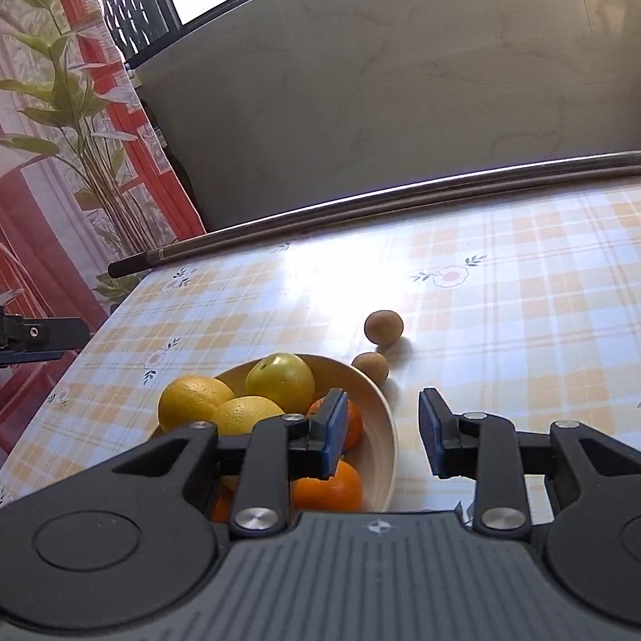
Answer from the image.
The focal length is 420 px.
Input: In standard image pixel coordinates, would the check x(the small round brown fruit located at <383, 325>) > x(the green apple located at <283, 379>) pass?
Output: Yes
Input: Suppose a coordinate system puts the green apple located at <283, 379> at a higher x than the small round brown fruit located at <383, 325>. Toward which image side, left or right, does x increase?
Output: Left
